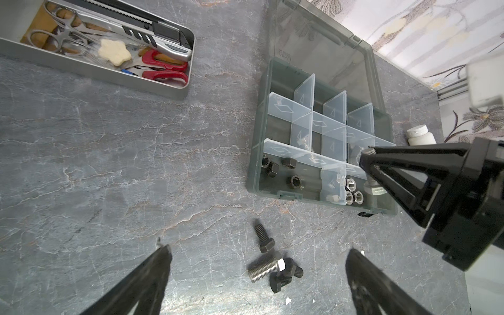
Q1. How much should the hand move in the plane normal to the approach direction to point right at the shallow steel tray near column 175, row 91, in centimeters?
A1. 10.2 to the left; 5.6 up

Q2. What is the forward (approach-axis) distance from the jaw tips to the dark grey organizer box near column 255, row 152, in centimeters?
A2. 15.6

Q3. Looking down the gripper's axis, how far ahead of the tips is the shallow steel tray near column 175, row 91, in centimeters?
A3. 17.0

